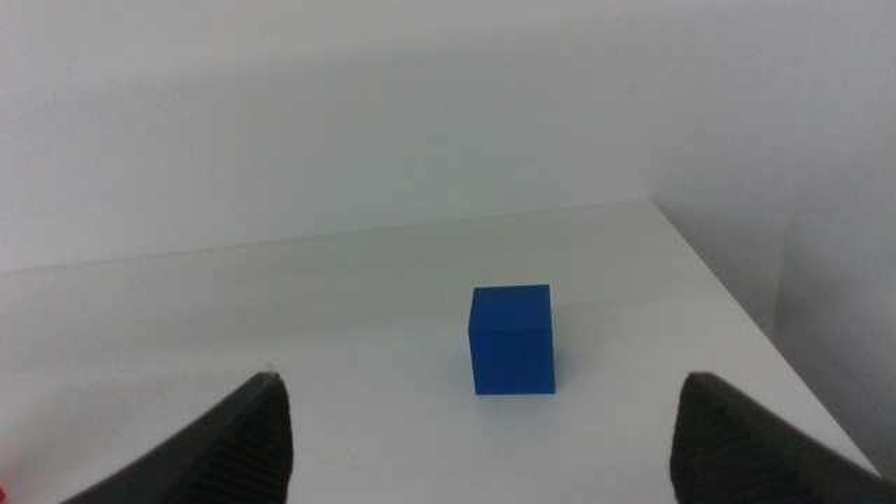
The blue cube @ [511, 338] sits 15 inches from the camera.
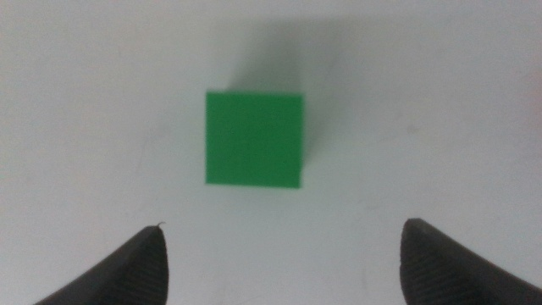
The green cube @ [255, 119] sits 7 inches from the camera.
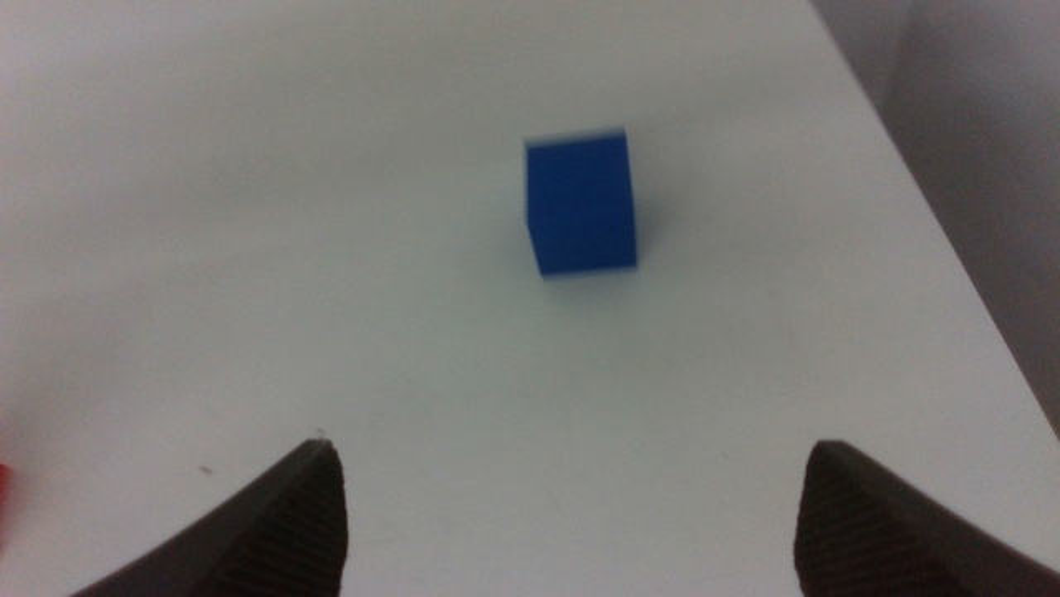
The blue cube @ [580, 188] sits 14 inches from the camera.
